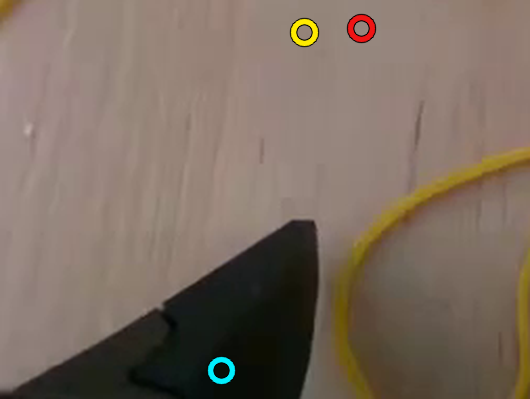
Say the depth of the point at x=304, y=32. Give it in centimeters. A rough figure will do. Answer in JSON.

{"result_cm": 12}

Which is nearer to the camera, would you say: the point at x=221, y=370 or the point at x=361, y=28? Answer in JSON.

{"result": "point at x=221, y=370"}

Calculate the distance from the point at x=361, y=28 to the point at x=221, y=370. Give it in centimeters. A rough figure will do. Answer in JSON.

{"result_cm": 7}

